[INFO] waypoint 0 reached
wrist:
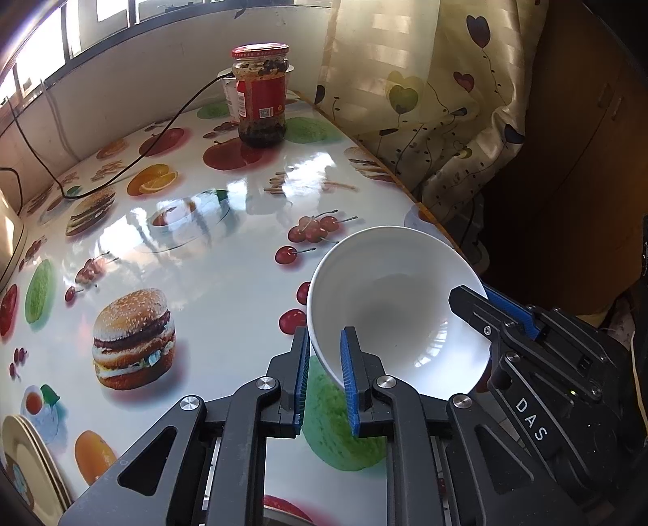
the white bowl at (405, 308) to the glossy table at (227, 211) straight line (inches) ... 7
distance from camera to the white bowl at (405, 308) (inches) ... 6
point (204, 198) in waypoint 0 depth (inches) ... 9
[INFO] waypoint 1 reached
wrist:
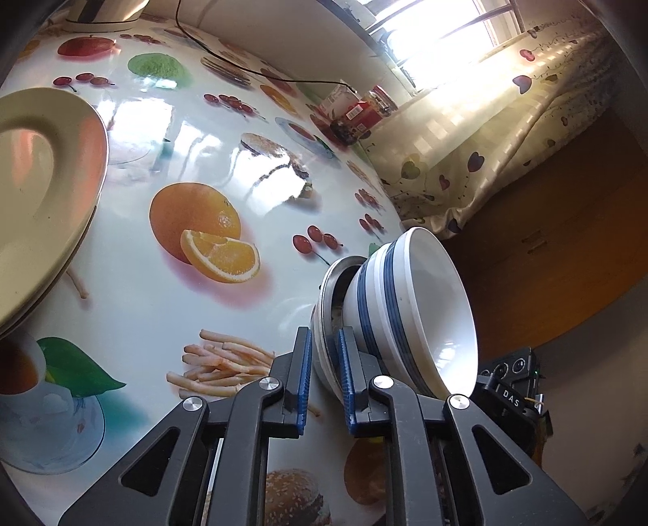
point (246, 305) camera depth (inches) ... 6
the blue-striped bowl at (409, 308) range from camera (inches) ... 4
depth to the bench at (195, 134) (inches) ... 7
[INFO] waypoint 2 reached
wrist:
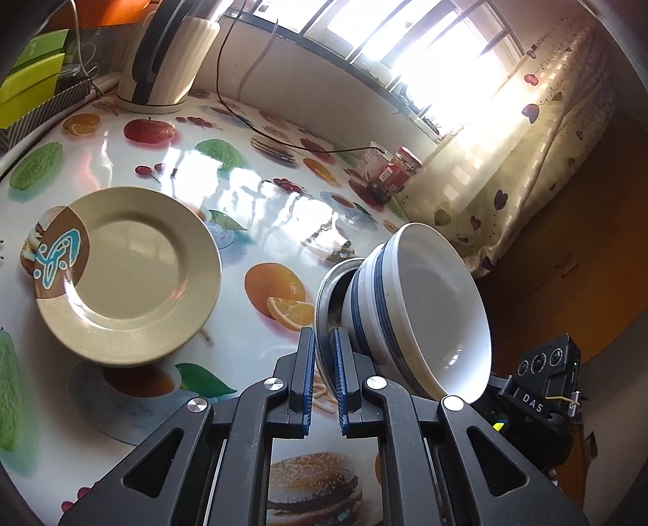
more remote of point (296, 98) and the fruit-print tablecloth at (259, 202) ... point (296, 98)
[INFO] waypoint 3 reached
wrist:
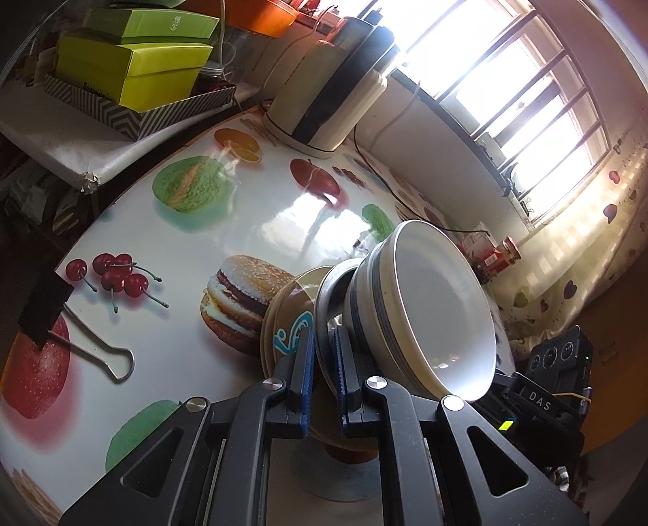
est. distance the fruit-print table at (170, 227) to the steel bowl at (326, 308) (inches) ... 6
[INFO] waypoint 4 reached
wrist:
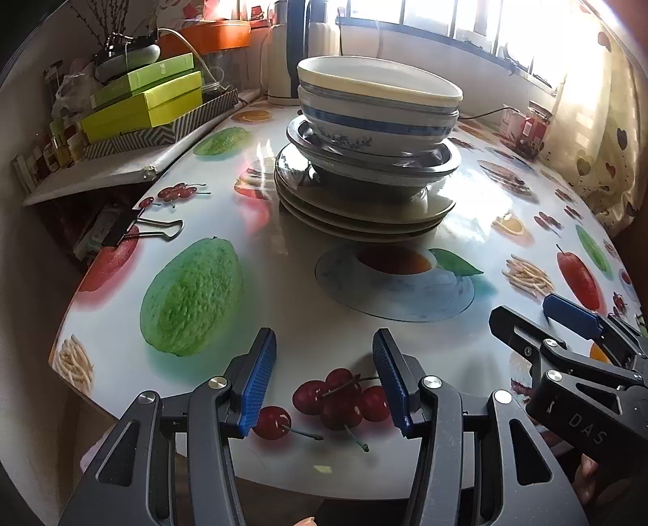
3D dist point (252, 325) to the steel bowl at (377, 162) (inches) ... 5
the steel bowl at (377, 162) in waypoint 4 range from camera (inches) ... 5
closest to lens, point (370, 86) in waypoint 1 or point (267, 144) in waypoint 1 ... point (267, 144) in waypoint 1
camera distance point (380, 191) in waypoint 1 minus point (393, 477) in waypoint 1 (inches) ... 16
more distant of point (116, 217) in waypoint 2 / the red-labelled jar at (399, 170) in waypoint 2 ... red-labelled jar at (399, 170) in waypoint 2
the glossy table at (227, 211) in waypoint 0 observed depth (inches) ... 9
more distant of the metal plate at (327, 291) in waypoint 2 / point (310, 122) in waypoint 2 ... point (310, 122) in waypoint 2
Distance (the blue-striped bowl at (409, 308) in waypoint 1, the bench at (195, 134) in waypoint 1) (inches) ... 8
